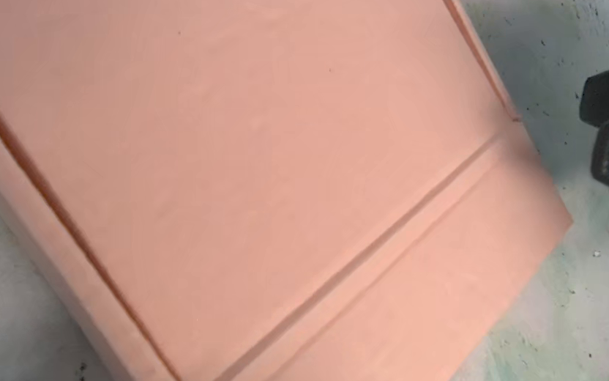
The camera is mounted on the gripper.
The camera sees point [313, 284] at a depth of 5 in.
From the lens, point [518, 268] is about 6 in away.
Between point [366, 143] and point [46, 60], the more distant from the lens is point [366, 143].
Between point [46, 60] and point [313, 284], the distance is 3 in.
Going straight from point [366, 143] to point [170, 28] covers 2 in.
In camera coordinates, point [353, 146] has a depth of 6 in.
